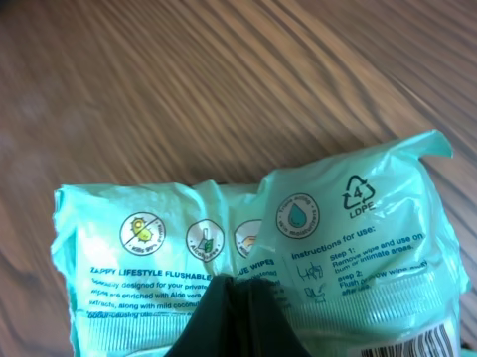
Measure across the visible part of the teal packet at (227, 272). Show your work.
Real size ~ 11.2 cm
Endpoints: (68, 294), (457, 241)
Size in pixels = sqrt((457 - 68)**2 + (294 - 241)**2) = 393 px
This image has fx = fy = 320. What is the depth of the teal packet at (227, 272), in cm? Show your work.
Depth = focal length * real size / size in pixels = 320 * 11.2 / 393 = 9.1 cm
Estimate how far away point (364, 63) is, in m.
0.116
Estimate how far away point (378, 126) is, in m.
0.112
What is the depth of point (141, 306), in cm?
8.8
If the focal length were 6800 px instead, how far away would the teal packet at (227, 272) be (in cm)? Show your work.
Depth = focal length * real size / size in pixels = 6800 * 11.2 / 393 = 193.8 cm
